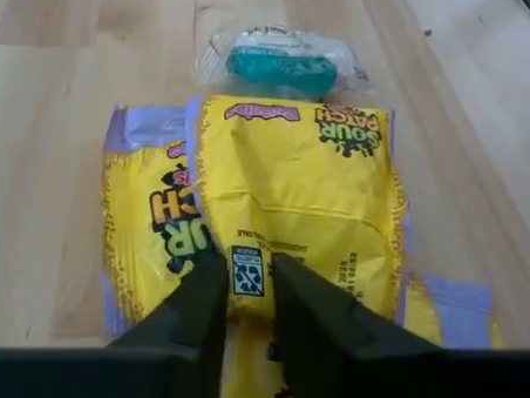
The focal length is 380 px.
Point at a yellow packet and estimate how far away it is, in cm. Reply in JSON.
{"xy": [300, 193], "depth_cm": 10.8}
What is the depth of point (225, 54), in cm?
17.1
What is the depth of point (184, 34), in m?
0.176
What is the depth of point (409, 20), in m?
0.197
